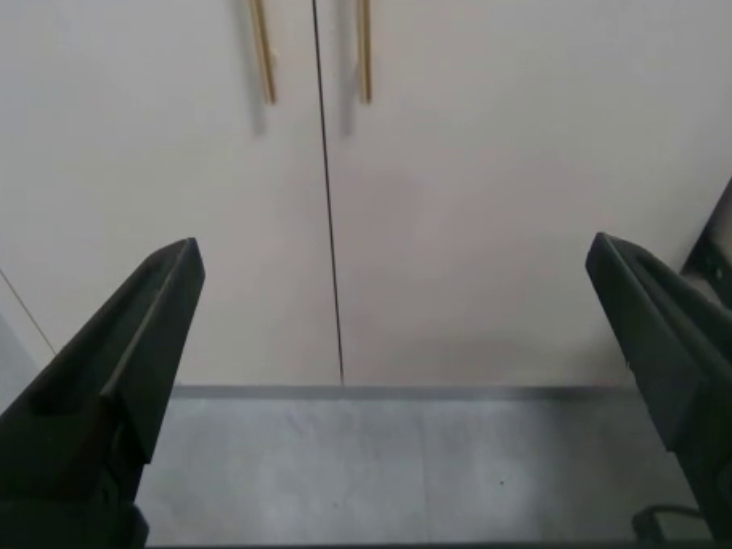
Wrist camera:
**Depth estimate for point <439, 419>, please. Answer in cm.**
About 82.6 cm from the camera.

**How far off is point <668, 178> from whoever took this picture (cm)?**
I'd say 51.7 cm.

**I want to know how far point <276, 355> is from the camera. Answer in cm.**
Around 70.1 cm.

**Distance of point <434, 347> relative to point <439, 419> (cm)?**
The distance is about 18.9 cm.

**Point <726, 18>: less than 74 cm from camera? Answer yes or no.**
Yes.

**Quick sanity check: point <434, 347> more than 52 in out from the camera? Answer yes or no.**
No.

